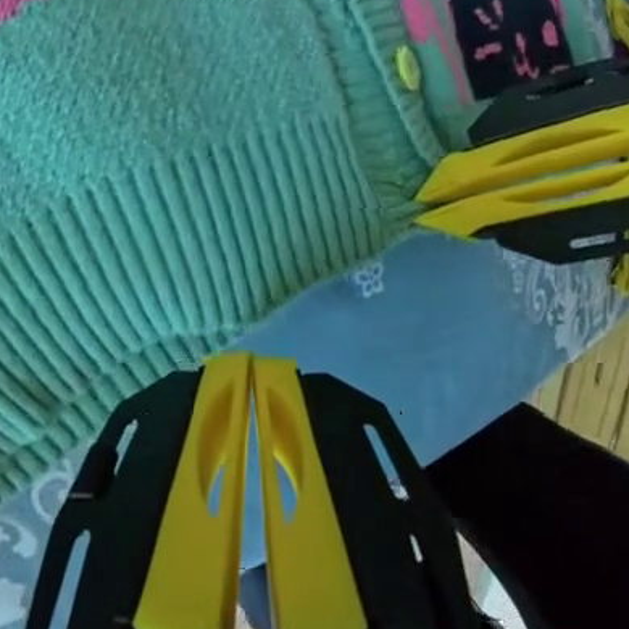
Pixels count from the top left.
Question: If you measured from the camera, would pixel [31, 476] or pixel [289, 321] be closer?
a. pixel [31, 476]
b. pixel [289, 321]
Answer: a

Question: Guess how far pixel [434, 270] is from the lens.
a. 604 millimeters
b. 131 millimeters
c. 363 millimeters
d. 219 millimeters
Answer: c

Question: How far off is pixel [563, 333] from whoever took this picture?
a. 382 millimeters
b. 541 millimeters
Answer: b

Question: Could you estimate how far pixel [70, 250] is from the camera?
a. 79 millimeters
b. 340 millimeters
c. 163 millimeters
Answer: c

